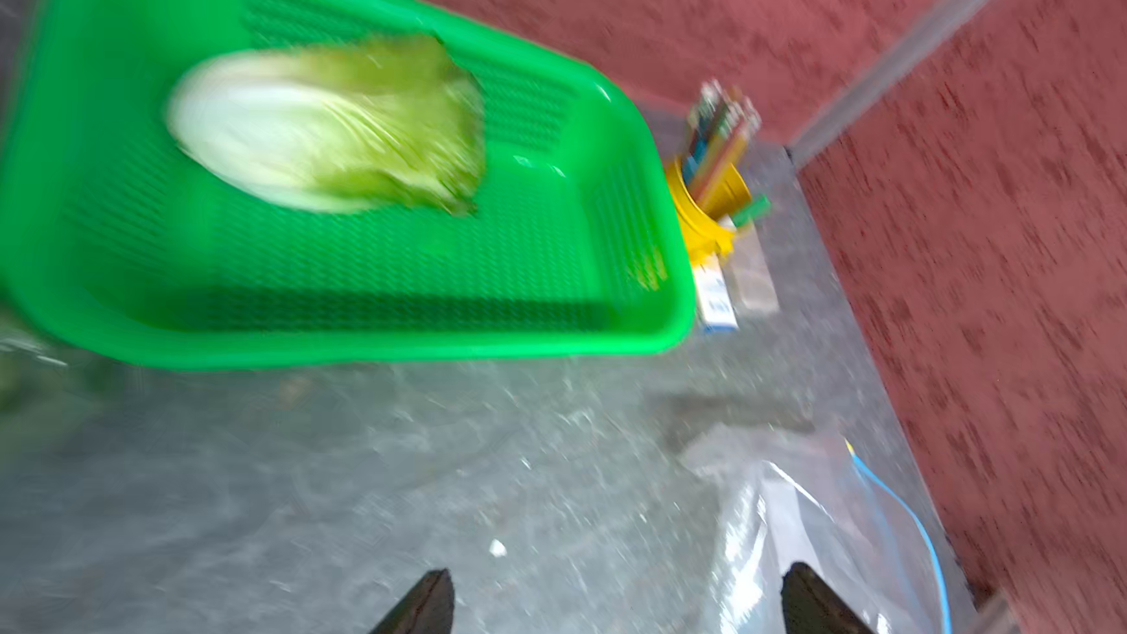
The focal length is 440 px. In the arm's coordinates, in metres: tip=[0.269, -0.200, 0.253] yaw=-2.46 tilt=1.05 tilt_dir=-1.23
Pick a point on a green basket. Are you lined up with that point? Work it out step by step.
Green basket: pixel (153, 266)
Where the gripper would land if lowered vertically: (427, 590)
Gap right in the image ≈ -0.182 m
Gap up in the image ≈ 0.153 m
Image right, in the arm's axes = (cos(yaw), sin(yaw)) = (cos(-2.46), sin(-2.46)) = (-0.777, -0.630)
Image up, in the arm's axes = (-sin(yaw), cos(yaw)) = (0.630, -0.777)
Move = gap right × image right + gap up × image up = -0.182 × (-0.777, -0.630) + 0.153 × (0.630, -0.777) = (0.238, -0.004) m
Target = tip + move = (0.269, -0.200) + (0.238, -0.004) = (0.507, -0.204) m
Distance to move = √(0.238² + (-0.004)²) = 0.238 m
Lined up (within 0.02 m)? 0.238 ≥ 0.02, so no
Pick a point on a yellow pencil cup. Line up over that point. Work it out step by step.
Yellow pencil cup: pixel (706, 236)
Where the gripper would land if lowered vertically: (427, 590)
Gap right in the image ≈ 0.176 m
Gap up in the image ≈ 0.269 m
Image right, in the arm's axes = (cos(yaw), sin(yaw)) = (cos(-2.46), sin(-2.46)) = (-0.777, -0.630)
Image up, in the arm's axes = (-sin(yaw), cos(yaw)) = (0.630, -0.777)
Move = gap right × image right + gap up × image up = 0.176 × (-0.777, -0.630) + 0.269 × (0.630, -0.777) = (0.033, -0.320) m
Target = tip + move = (0.269, -0.200) + (0.033, -0.320) = (0.302, -0.520) m
Distance to move = √(0.033² + (-0.320)²) = 0.322 m
Lined up to begin with (within 0.02 m)? 0.322 ≥ 0.02, so no
